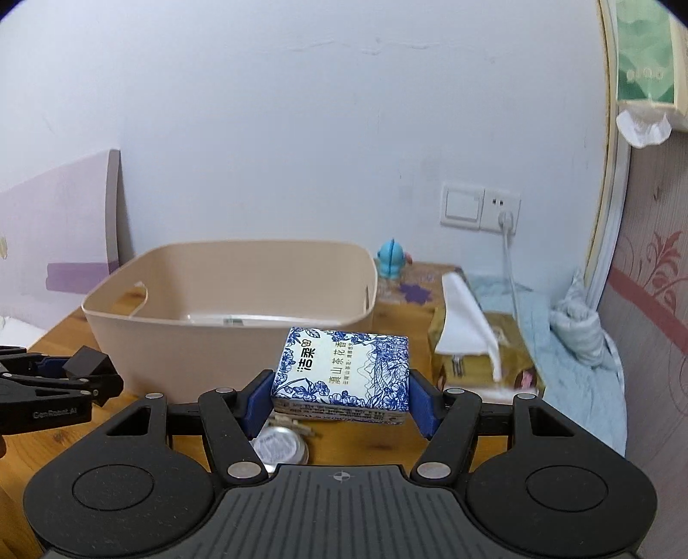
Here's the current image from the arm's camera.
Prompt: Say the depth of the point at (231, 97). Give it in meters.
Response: About 0.548 metres

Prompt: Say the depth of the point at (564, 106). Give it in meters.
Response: About 0.462 metres

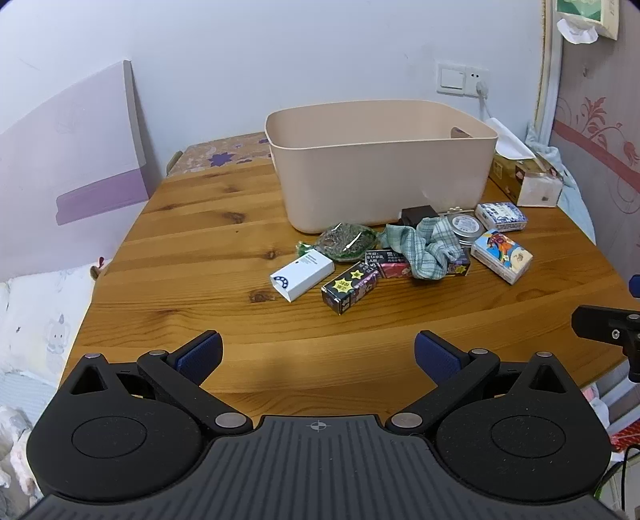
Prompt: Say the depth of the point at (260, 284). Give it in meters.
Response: About 0.314 metres

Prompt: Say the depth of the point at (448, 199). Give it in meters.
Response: About 0.350 metres

